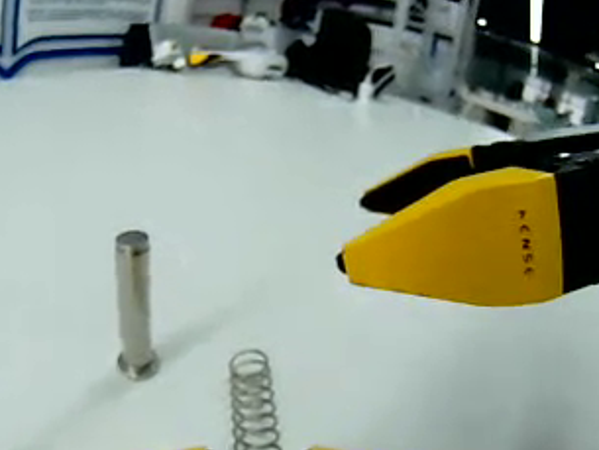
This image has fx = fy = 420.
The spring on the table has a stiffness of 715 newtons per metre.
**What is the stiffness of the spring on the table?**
The spring's stiffness is 715 newtons per metre.

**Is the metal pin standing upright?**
Yes, it's upright.

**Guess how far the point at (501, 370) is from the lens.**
approx. 18.8 centimetres

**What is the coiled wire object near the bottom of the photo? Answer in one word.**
Spring

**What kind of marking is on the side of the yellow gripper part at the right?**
Small dark lettering

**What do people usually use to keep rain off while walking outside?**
An umbrella or raincoat

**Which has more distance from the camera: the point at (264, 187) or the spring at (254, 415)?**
the point at (264, 187)

